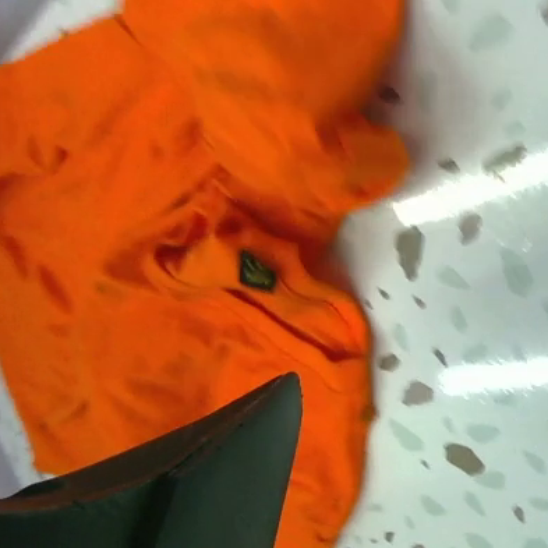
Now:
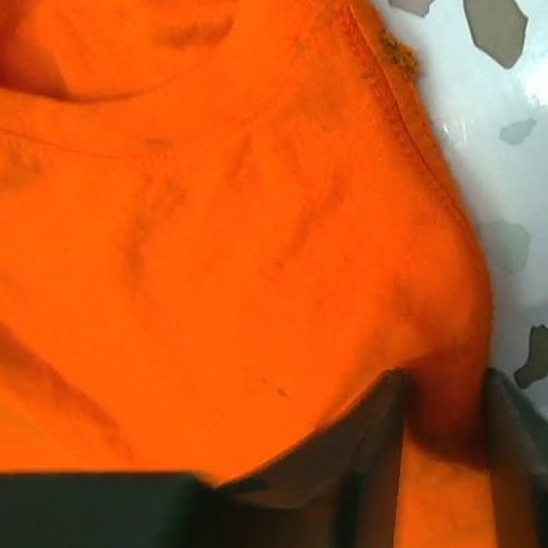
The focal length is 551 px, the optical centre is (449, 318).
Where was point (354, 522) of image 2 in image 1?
on the gripper
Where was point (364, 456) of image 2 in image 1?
on the gripper
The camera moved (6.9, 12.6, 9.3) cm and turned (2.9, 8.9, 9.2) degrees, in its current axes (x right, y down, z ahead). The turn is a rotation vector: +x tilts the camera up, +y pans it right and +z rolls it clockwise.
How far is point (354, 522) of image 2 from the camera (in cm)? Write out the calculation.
In image 1: it moves with the camera, so can't triangulate
Depth ≈ 7.0 cm
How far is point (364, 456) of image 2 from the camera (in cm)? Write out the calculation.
In image 1: it moves with the camera, so can't triangulate
Depth ≈ 8.8 cm
